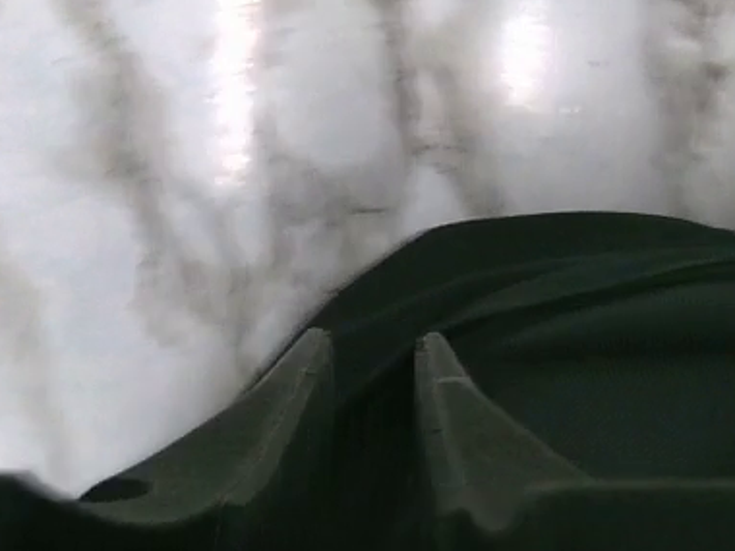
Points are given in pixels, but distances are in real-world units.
The point at <33, 385> lies at a distance from the point at <407, 31> of about 17 cm.
The camera sees the point at <650, 227> at a depth of 27 cm.
The estimated depth of the point at <33, 385> from the camera is 25 cm.
